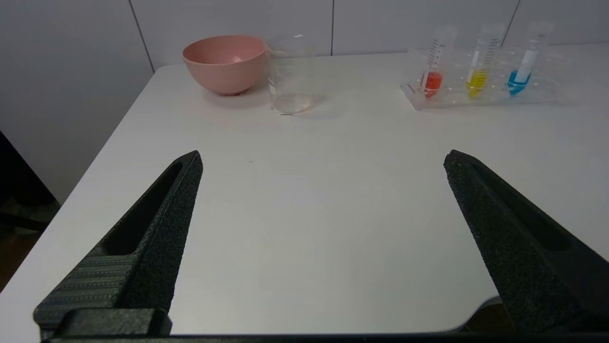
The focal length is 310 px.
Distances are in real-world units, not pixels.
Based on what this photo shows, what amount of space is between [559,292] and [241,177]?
357mm

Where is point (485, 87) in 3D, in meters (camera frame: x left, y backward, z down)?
(-0.305, -0.506, -0.136)

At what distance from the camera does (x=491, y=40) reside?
0.452m

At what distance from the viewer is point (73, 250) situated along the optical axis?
1.061ft

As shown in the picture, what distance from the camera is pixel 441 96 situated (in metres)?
0.499

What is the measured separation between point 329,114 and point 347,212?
203mm

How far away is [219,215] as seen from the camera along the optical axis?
0.352 m

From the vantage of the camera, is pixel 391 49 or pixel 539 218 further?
pixel 391 49

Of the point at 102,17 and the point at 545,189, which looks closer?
the point at 545,189

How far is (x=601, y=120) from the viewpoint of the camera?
463mm

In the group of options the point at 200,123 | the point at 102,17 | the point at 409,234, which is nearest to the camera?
the point at 409,234

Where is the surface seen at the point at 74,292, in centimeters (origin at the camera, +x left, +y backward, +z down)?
(4.7, -6.4, 2.6)

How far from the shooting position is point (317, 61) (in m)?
0.637

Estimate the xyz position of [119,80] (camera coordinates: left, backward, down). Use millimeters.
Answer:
(417, -698, -202)

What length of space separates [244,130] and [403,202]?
0.843 ft

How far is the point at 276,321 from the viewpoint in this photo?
0.263 meters

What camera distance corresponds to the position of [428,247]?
1.019ft

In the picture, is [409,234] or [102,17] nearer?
[409,234]

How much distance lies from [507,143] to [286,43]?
463 millimetres

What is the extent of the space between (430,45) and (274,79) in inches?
15.75

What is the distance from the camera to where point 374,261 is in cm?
30.2

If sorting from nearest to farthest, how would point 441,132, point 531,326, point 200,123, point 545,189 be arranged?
point 531,326 → point 545,189 → point 441,132 → point 200,123

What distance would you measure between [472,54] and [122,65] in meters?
0.753
